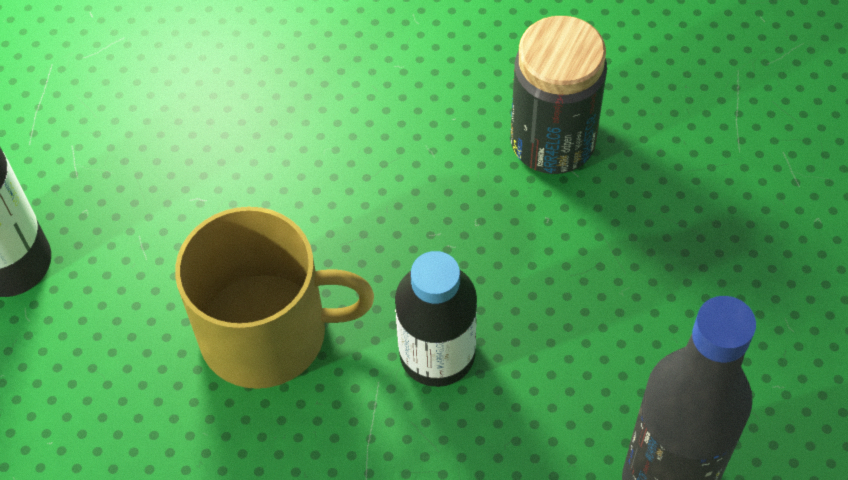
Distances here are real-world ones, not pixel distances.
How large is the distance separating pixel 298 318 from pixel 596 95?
0.257m

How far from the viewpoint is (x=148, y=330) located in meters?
0.986

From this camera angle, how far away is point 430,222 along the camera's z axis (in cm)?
102.6

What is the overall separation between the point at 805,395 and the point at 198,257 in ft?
1.369

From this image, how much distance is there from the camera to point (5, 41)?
1.116 meters

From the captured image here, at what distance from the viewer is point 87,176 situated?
41.39 inches

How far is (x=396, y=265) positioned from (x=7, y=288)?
0.273 m

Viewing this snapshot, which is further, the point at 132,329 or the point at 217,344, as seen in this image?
the point at 132,329

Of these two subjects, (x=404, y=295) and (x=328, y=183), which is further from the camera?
(x=328, y=183)

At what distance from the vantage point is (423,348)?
0.912 metres

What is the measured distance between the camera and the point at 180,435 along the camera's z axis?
94.7cm

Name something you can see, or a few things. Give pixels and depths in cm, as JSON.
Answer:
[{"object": "jar", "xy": [557, 94], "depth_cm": 95.9}, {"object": "mug", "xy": [256, 285], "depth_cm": 99.8}]

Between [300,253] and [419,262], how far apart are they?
103 millimetres

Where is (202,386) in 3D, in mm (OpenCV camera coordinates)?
(-151, 100, 964)

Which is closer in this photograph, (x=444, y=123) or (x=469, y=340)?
(x=469, y=340)

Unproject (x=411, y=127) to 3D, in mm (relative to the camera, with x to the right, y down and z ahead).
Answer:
(-9, -85, 1068)

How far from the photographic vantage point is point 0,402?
0.961 metres

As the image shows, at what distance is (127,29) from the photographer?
1.120m
